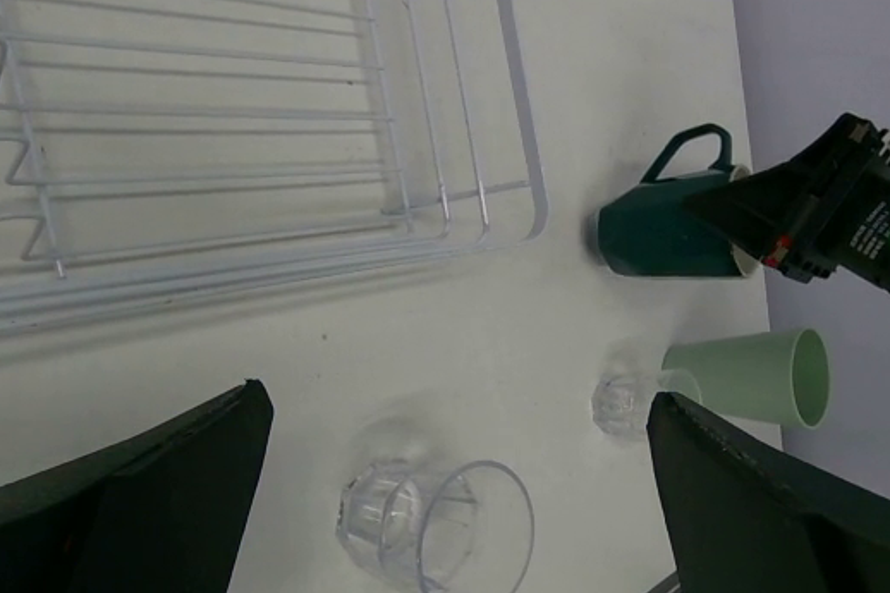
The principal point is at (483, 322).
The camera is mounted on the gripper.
**What is the position of the dark green mug relative to the gripper's fingertip point, as x, y, z in centimeters with camera axes x forward, y right, z up?**
(36.7, 13.3, 8.1)

